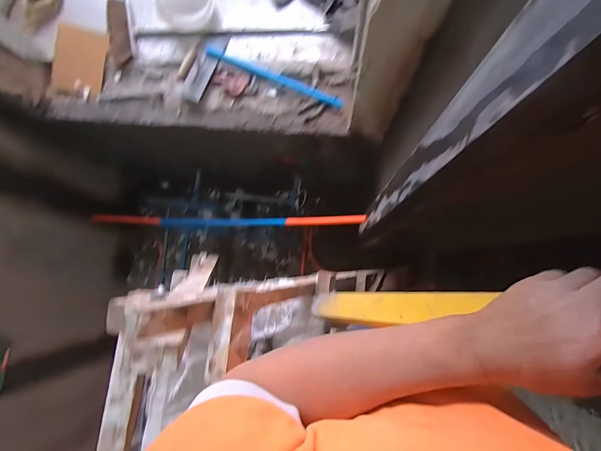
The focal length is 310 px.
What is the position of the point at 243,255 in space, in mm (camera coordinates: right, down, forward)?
(-358, 190, 1918)

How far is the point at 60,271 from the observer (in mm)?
1467

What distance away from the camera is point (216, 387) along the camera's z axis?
0.260 metres

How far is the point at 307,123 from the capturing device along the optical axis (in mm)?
1077

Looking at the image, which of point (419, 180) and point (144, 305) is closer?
point (144, 305)

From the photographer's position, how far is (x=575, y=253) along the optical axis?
578 mm

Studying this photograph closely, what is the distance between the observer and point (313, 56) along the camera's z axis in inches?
41.87

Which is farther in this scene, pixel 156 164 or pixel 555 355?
pixel 156 164

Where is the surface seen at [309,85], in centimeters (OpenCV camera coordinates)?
(3.0, -49.5, 108.3)

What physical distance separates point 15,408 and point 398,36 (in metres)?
1.855

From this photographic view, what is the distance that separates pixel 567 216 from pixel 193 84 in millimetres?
1109

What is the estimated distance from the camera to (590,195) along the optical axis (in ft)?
1.732

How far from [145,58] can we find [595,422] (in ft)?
5.623

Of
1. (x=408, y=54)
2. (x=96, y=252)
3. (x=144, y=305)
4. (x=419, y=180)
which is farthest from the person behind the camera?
(x=96, y=252)

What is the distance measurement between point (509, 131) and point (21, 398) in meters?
1.924

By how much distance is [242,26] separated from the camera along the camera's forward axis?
111.6 cm

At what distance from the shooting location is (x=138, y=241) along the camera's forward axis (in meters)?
2.004

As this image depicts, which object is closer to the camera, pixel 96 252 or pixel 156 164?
pixel 96 252

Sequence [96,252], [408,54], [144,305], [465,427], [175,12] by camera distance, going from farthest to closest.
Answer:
[96,252]
[175,12]
[408,54]
[144,305]
[465,427]

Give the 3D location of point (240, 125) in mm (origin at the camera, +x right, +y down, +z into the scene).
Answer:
(-215, -358, 1102)

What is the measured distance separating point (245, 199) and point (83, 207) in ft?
2.849

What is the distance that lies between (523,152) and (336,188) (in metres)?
1.228

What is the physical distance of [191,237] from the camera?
191.4 centimetres
